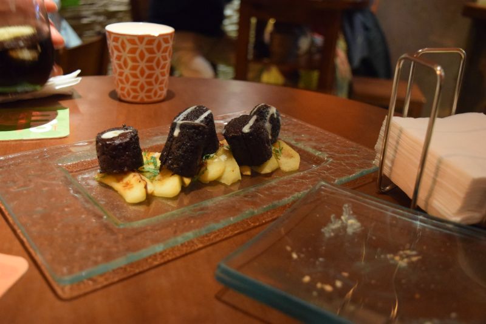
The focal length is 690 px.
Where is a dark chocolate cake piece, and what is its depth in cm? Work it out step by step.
Location: (189, 141)
Opposite edges: (174, 173), (205, 107)
Span in pixels = sqrt((205 - 174)^2 + (173 - 107)^2) = 73 px
Actual span: about 6.4 cm
Distance from the camera = focal length * actual span / span in pixels = 690 * 6.4 / 73 = 60.5 cm
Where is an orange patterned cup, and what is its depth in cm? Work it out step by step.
Location: (140, 60)
Opposite edges: (136, 22), (145, 102)
Span in pixels = sqrt((145 - 136)^2 + (102 - 22)^2) = 81 px
Actual span: about 9.4 cm
Distance from the camera = focal length * actual span / span in pixels = 690 * 9.4 / 81 = 80.1 cm
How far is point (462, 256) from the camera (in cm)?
52.7
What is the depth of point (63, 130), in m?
0.72
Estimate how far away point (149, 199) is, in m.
0.58
